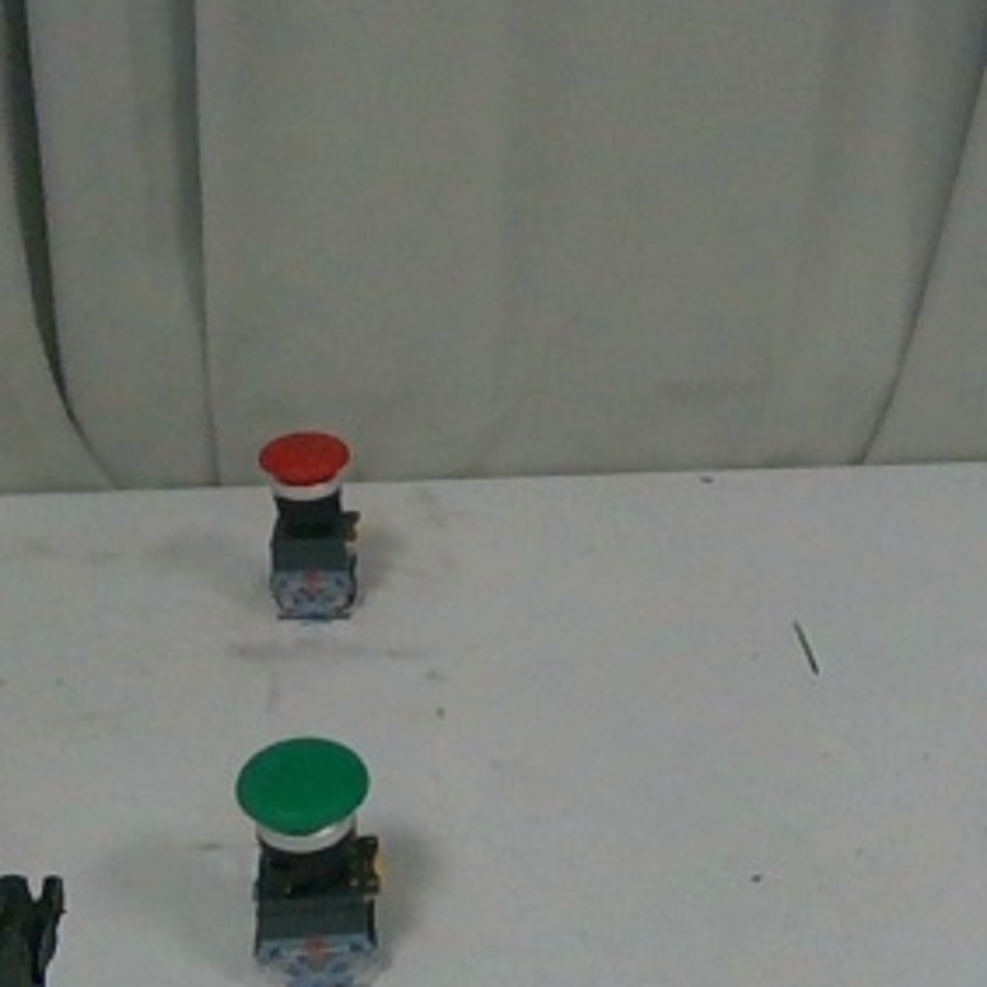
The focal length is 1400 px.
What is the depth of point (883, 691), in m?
0.559
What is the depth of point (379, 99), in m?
0.593
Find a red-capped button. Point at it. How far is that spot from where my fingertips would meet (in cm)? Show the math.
Where the fingertips would meet: pixel (559, 883), depth ≈ 10.0 cm
Red-capped button: pixel (302, 456), depth ≈ 58.4 cm
Forward = object depth − fingertip depth = 58.4 − 10.0 = 48.4 cm
Right of the fingertips ≈ -7.0 cm
Down from the fingertips ≈ -7.0 cm
Straight-line distance = √(forward² + right² + down²) = √(48.4² + (-7.0)² + (-7.0)²) = 49.4 cm
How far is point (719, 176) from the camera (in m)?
0.622
